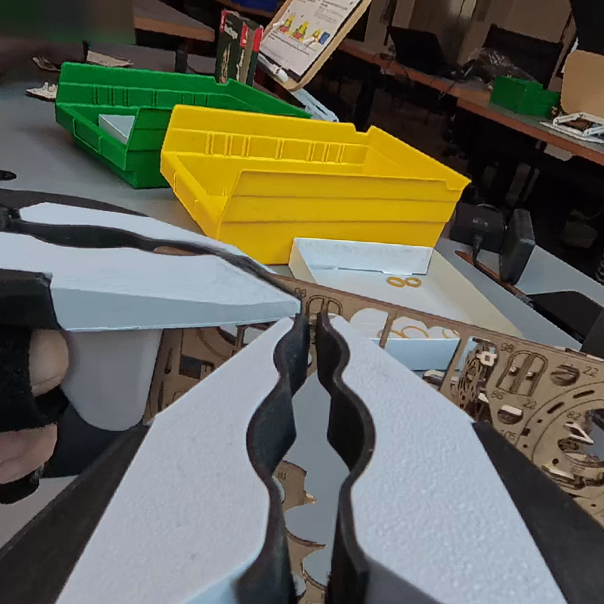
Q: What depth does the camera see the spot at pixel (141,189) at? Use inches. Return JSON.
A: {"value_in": 28.2}
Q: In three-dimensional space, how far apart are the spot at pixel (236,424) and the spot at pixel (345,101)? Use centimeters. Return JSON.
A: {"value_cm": 445.7}
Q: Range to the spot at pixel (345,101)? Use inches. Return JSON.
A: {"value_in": 168.5}
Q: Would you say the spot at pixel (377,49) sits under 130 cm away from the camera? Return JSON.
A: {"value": false}
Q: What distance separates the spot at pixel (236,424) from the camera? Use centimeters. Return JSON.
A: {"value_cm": 9.3}
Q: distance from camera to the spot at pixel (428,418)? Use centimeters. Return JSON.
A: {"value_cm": 9.4}
